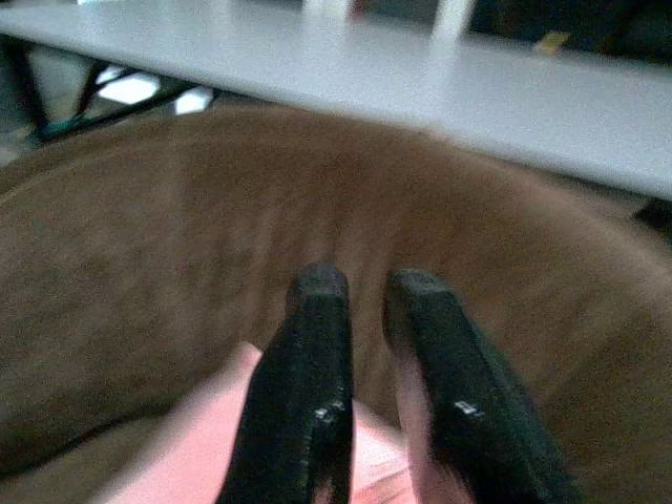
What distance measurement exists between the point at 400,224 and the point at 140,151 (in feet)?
0.824

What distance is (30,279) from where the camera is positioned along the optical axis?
1.234 feet

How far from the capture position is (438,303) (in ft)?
0.247

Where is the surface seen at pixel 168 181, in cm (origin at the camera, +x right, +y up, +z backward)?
(-15.9, 6.4, -39.9)

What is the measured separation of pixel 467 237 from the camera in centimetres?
36.1

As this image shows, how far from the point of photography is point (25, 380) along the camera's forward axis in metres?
0.401

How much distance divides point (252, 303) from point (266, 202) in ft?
0.337

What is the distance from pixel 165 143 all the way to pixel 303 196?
14.1cm

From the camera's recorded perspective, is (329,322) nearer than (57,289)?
Yes

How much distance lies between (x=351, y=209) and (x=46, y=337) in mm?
309

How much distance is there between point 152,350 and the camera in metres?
0.442

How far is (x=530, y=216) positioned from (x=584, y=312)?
8.4cm

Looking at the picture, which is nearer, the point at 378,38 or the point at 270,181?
the point at 270,181

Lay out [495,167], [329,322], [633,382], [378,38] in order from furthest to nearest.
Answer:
[378,38], [495,167], [633,382], [329,322]

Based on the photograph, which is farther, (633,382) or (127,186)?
(127,186)

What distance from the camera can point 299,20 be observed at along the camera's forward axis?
0.850 m

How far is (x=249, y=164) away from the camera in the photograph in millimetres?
400

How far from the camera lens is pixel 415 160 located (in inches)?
15.00

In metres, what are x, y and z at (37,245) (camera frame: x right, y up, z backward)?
(-0.265, 0.003, -0.373)

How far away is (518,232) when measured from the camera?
0.348 metres

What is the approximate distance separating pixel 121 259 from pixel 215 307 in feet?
0.326

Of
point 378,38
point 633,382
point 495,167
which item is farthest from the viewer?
point 378,38

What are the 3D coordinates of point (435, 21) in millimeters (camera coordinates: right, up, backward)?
(215, 499, -926)
